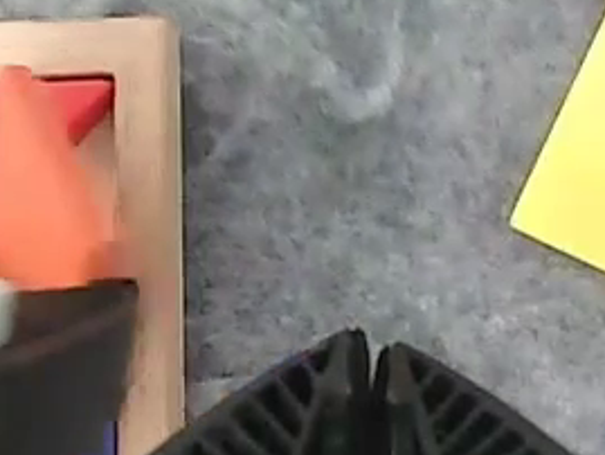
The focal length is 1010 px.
Depth of the point at (309, 280) from the viewer, in cm? 19.6
How far away does the point at (360, 289) sit from the point where this was shot, in cm? 19.3
closest to cam between the point at (333, 91) and the point at (248, 453)? point at (248, 453)
Depth of the point at (313, 199) from the viewer, in cm? 19.6
